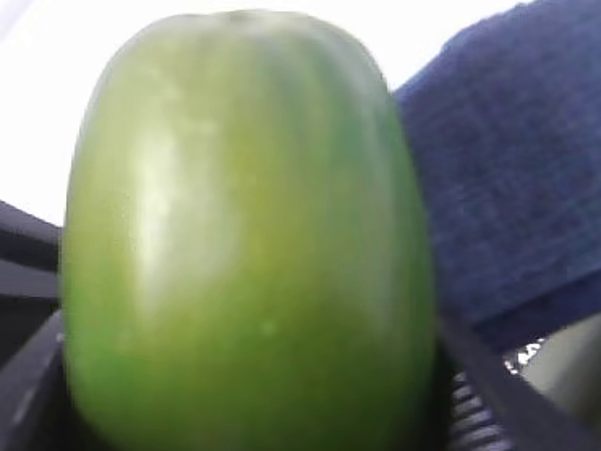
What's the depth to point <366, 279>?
I'd estimate 8.6 cm.

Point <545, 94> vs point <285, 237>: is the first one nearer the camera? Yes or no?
no

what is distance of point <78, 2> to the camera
The depth is 55.1 cm.

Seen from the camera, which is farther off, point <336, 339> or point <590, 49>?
It's point <590, 49>.

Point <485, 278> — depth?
That's 11.8 cm.

